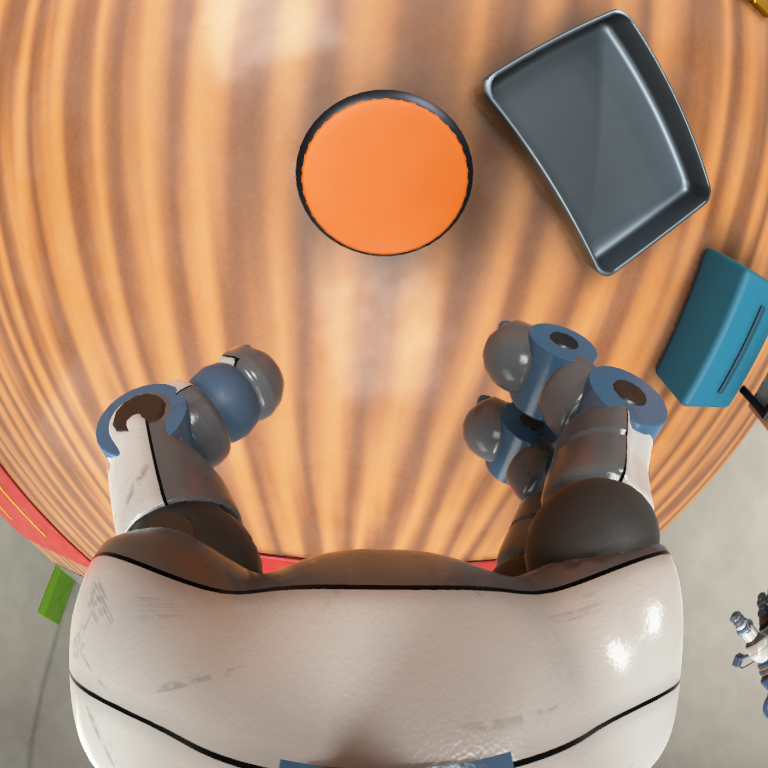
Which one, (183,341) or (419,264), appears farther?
(183,341)

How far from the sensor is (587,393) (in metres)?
0.071

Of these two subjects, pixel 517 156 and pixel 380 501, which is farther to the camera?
pixel 380 501

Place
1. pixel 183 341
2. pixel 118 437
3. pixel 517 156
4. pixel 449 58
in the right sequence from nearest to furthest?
pixel 118 437 < pixel 449 58 < pixel 517 156 < pixel 183 341

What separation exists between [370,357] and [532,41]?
0.225m

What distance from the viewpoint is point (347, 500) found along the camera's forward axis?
0.338m

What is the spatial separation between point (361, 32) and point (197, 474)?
8.04 inches

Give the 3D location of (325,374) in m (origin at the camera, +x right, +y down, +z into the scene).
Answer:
(-0.041, -0.007, 0.243)

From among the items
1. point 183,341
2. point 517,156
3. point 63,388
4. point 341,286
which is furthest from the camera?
point 63,388

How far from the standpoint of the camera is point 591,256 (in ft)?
0.533

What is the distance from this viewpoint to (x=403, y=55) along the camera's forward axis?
0.398ft

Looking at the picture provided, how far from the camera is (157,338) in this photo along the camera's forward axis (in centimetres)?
22.1

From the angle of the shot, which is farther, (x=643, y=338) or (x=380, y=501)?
(x=380, y=501)

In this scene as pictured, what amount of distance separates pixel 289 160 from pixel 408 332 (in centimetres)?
12.8

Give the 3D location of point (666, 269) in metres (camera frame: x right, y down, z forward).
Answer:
(0.206, -0.083, 0.186)

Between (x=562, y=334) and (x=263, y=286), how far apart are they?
174mm

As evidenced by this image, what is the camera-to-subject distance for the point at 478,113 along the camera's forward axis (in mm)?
140

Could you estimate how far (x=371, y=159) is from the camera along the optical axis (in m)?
0.105

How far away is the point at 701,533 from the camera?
1676 millimetres

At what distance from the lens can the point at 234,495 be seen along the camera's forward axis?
13.35 inches

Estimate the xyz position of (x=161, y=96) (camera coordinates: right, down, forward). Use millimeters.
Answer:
(-127, -165, 122)

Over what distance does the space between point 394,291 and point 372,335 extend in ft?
0.111

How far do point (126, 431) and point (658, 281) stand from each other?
30.2 centimetres
